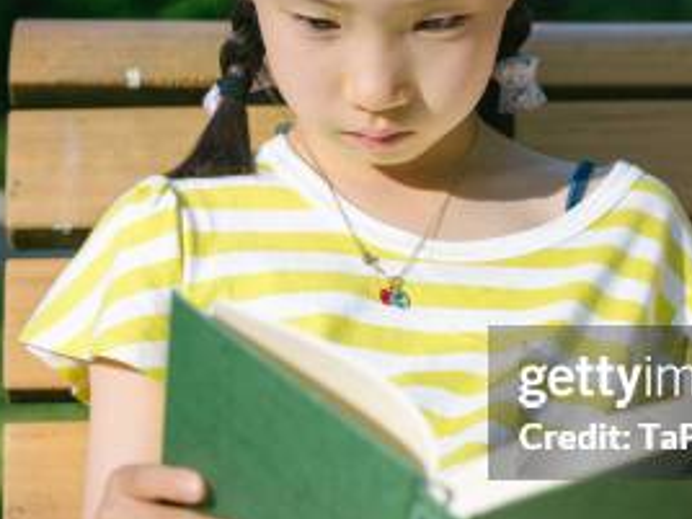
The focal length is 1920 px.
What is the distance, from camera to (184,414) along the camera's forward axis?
1.74 meters

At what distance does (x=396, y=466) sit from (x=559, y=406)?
1.82 ft

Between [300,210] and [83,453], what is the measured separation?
1.38 ft

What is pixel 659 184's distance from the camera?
87.7 inches

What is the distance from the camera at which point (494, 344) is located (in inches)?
81.3

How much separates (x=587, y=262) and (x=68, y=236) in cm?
66

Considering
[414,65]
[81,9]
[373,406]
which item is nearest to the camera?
[373,406]

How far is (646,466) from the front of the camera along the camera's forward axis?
167 cm

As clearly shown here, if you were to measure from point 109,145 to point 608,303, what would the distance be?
661 millimetres

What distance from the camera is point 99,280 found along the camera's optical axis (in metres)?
2.09

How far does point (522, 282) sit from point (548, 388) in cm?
12

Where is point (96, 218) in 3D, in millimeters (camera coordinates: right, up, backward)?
(-305, 51, -2351)

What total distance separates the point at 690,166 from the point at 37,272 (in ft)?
2.74

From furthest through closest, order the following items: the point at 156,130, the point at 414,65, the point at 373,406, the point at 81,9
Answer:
the point at 81,9 > the point at 156,130 > the point at 414,65 > the point at 373,406

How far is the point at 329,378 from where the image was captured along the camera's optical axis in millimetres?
1649

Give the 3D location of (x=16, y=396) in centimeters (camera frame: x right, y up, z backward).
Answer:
(-40, -16, -232)

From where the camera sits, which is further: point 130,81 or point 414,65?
point 130,81

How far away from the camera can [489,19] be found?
203 centimetres

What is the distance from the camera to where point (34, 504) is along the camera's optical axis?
7.59 ft

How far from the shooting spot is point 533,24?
2.44 m

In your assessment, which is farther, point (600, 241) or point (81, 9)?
point (81, 9)

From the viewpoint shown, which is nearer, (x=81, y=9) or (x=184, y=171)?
(x=184, y=171)

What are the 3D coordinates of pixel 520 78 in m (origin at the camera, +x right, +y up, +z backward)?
(0.21, 0.22, -2.32)
